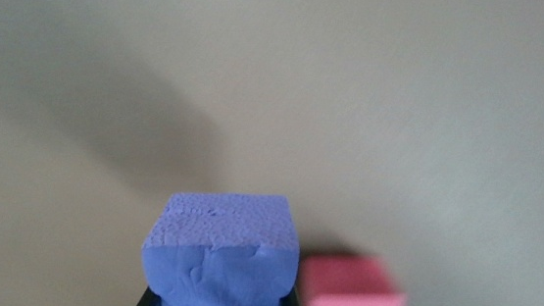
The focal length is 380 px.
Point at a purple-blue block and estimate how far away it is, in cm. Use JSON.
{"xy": [222, 252], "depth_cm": 13.1}
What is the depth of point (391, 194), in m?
0.30
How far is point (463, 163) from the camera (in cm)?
28.7
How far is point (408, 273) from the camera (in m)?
0.31
